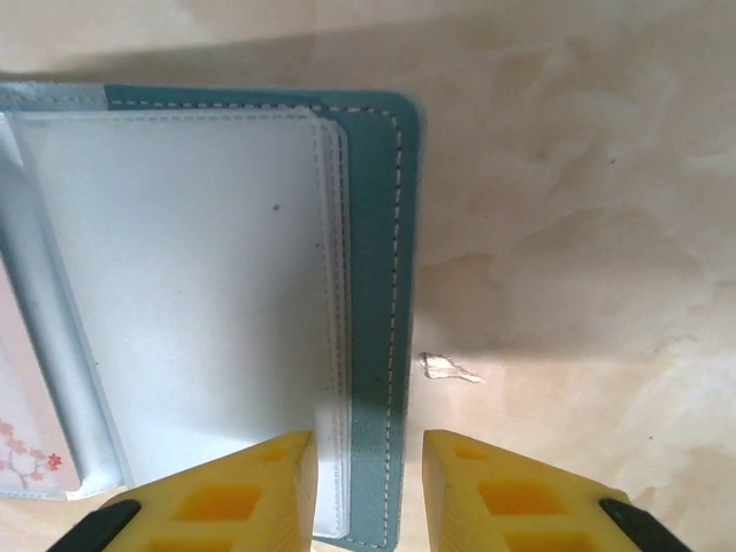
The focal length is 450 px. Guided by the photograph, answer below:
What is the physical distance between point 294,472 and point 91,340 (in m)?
0.05

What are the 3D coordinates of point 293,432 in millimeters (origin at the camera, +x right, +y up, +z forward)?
(-14, -29, 87)

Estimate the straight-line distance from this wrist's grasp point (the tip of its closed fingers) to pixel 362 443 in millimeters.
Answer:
2

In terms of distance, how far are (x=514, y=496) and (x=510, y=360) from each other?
4.4cm

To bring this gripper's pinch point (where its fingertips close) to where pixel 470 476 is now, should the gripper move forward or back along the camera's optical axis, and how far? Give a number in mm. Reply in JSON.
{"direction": "back", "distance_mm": 23}

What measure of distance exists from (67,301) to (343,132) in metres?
0.07

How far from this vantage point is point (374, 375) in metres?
0.09

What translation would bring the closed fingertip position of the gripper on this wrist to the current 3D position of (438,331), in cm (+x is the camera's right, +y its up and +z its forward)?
(1.6, 2.3, 1.4)

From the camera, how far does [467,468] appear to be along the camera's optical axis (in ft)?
0.24

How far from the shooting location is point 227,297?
0.276 feet

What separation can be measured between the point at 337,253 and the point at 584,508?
53mm

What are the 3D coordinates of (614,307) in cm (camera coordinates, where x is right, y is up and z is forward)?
(5.7, -0.6, 10.4)

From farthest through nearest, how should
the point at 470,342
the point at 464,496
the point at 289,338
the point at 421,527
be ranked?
1. the point at 421,527
2. the point at 470,342
3. the point at 289,338
4. the point at 464,496

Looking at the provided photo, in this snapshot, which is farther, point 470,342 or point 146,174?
point 470,342

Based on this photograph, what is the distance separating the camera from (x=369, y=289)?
8.0 centimetres

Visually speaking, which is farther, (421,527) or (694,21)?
(421,527)

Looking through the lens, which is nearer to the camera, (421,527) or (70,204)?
(70,204)

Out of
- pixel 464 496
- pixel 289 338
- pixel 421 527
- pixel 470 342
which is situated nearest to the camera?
pixel 464 496

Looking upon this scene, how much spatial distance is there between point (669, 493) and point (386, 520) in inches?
3.35

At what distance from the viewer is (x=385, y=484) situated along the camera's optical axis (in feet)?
0.32

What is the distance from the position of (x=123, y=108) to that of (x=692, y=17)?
10.0 cm

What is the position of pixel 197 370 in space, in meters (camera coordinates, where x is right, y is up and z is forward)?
(-0.035, -0.018, 0.092)

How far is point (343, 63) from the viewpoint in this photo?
0.08 m

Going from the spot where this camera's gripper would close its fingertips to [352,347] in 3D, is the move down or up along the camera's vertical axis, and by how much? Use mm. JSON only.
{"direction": "up", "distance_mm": 23}

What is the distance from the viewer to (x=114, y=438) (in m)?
0.11

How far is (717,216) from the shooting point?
0.10 meters

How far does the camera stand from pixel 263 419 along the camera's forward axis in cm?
9.5
